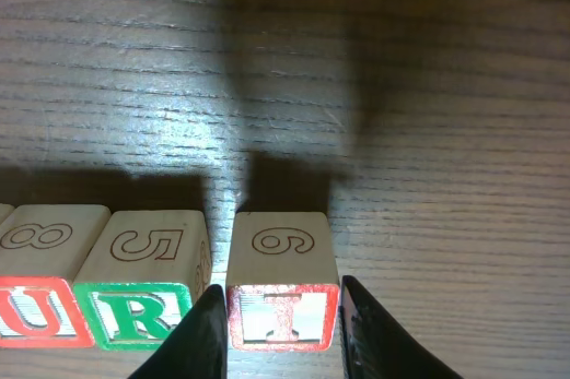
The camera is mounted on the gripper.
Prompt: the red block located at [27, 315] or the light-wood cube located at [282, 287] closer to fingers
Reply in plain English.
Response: Between the red block located at [27, 315] and the light-wood cube located at [282, 287], the end effector is closest to the light-wood cube.

